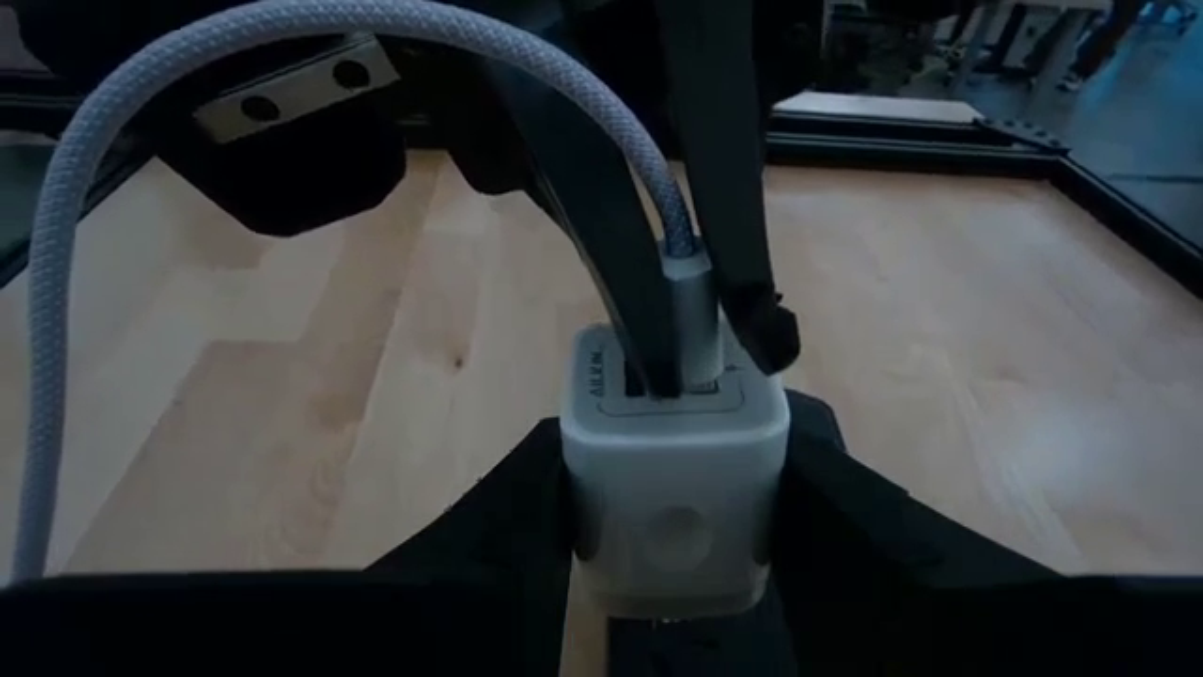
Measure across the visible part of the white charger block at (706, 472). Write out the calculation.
True size ≈ 2.8 cm
Endpoints: (570, 472), (781, 472)
Size in the image = 781 − 570 = 211 px
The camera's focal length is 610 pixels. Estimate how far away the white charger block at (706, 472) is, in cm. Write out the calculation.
Distance from the camera = focal length × true size / size in the image = 610 × 2.8 / 211 = 8.1 cm
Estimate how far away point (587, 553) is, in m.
0.09
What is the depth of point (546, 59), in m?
0.07
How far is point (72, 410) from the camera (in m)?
0.23
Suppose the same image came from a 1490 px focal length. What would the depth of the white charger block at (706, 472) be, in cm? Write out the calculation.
Distance from the camera = focal length × true size / size in the image = 1490 × 2.8 / 211 = 19.8 cm
